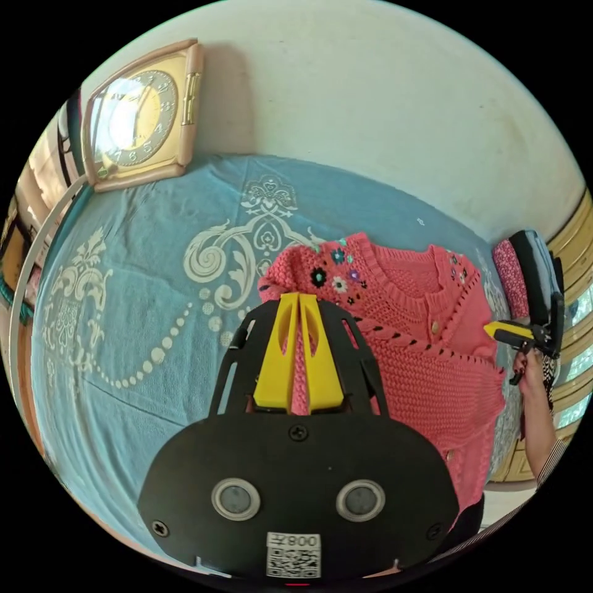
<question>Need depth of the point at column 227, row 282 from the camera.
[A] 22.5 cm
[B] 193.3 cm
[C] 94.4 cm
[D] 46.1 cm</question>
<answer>[A] 22.5 cm</answer>
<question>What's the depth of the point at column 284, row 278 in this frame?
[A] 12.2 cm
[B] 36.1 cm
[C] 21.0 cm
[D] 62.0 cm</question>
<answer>[C] 21.0 cm</answer>
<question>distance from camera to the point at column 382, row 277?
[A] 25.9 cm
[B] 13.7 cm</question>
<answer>[A] 25.9 cm</answer>
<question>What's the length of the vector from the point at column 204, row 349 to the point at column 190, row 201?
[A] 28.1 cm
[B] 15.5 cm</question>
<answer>[A] 28.1 cm</answer>
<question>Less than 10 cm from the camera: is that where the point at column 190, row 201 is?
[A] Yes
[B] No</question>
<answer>[B] No</answer>
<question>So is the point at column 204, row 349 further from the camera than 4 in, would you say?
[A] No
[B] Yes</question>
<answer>[B] Yes</answer>
